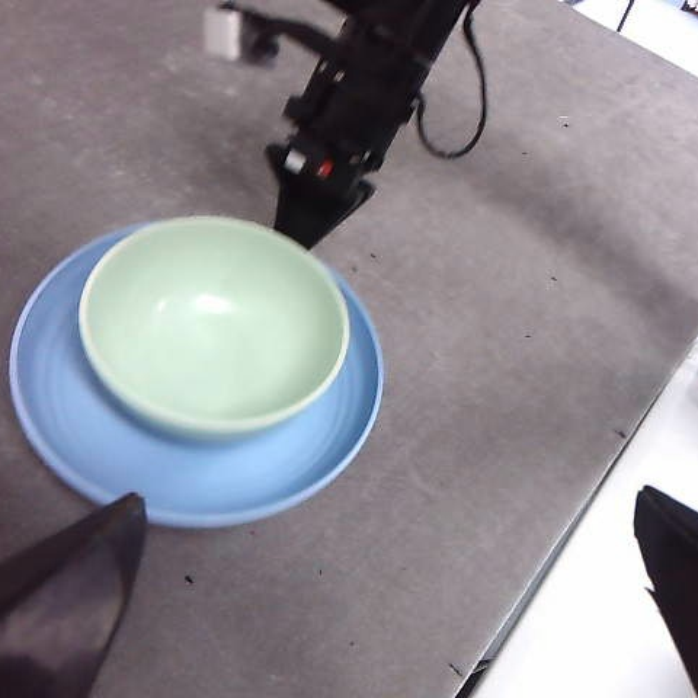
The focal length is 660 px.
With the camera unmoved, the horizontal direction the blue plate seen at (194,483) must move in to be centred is right.
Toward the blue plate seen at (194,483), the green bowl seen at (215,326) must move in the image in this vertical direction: down.
